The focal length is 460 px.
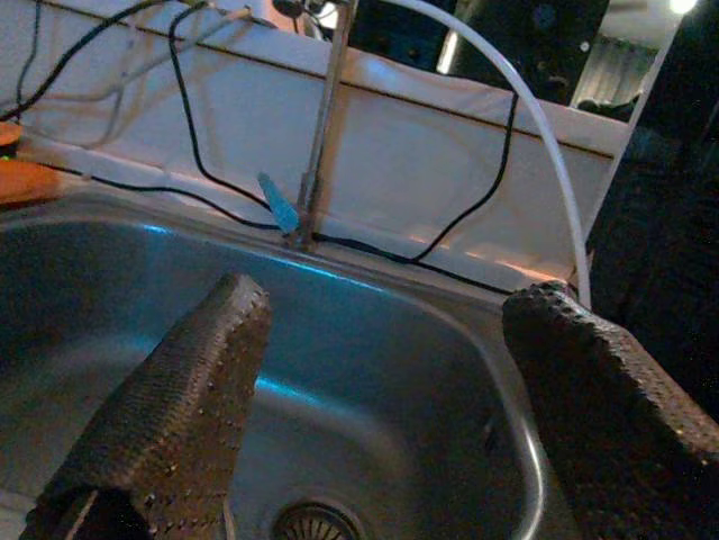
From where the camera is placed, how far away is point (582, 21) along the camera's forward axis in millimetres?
526

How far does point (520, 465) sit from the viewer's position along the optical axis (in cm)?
28.0

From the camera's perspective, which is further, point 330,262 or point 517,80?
point 330,262

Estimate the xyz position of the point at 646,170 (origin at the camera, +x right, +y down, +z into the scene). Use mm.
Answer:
(238, -78, 372)

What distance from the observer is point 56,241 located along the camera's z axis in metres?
0.45

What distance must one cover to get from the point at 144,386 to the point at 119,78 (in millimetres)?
598

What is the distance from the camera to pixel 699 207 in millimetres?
301

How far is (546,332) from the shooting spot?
0.09 meters

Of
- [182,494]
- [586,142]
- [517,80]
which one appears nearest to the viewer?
[182,494]

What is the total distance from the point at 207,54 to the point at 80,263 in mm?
275

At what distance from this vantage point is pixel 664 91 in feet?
1.22

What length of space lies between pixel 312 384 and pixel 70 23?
20.04 inches

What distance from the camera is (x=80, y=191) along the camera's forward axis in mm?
524

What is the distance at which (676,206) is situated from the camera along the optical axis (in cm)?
32.3

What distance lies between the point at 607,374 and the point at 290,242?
486 mm

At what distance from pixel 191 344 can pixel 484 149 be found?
1.655 ft

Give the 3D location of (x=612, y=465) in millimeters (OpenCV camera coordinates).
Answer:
(38, 30, 66)

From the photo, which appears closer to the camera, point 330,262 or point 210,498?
point 210,498

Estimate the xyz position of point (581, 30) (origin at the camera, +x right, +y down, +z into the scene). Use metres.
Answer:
(0.262, -0.275, 0.527)

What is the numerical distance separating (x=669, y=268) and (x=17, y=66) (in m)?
0.72

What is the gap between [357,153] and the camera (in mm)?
544

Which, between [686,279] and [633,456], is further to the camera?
[686,279]

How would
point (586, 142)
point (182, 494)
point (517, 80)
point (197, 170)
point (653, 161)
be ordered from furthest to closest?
point (197, 170) → point (586, 142) → point (653, 161) → point (517, 80) → point (182, 494)
